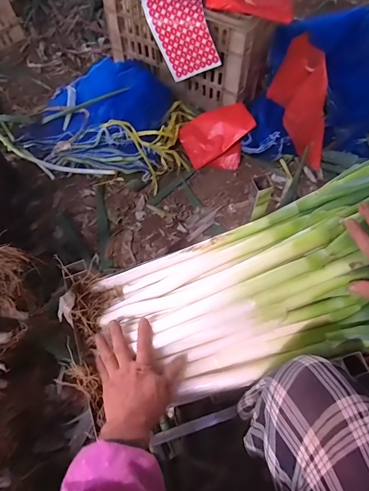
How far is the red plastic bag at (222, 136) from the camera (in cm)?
102.8
